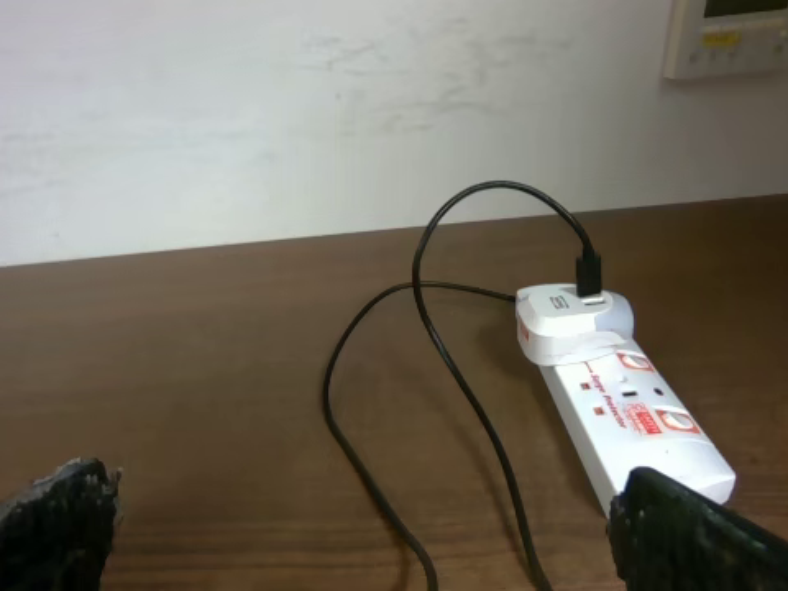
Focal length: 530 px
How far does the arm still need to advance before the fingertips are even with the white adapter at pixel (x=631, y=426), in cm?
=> 16.6cm
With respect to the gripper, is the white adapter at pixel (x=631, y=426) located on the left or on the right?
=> right
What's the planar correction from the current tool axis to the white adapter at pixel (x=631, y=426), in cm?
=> right: 14.4cm, then down: 11.7cm
